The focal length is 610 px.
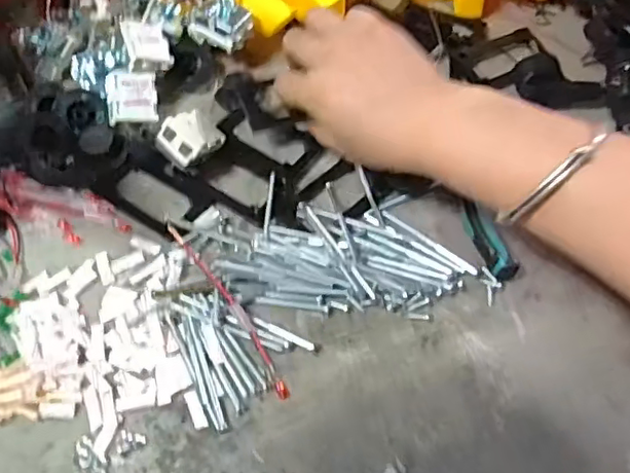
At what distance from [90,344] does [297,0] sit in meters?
0.29

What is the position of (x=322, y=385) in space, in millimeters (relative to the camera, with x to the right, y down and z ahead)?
(4, 79, 341)

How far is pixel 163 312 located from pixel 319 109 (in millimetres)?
148

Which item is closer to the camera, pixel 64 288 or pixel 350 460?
pixel 350 460

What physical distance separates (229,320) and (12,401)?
122 millimetres

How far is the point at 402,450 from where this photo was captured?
0.32 meters

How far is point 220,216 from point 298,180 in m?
0.06

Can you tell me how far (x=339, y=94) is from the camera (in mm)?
348

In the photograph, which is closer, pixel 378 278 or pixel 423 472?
pixel 423 472

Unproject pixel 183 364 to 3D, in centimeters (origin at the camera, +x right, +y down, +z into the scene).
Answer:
(-7.3, 6.9, 34.3)

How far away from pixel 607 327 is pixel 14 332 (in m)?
0.34

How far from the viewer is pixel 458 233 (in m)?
0.39

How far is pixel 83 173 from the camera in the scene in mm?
412

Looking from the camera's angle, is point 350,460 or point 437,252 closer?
point 350,460

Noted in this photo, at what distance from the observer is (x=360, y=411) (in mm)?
335

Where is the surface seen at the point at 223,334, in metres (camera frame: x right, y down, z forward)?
(-0.052, 0.054, 0.350)

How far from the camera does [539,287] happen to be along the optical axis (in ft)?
1.24

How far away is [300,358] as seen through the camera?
1.145 ft

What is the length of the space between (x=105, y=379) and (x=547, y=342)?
25.0cm

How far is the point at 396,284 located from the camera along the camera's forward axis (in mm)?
366

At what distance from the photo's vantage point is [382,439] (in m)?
0.33
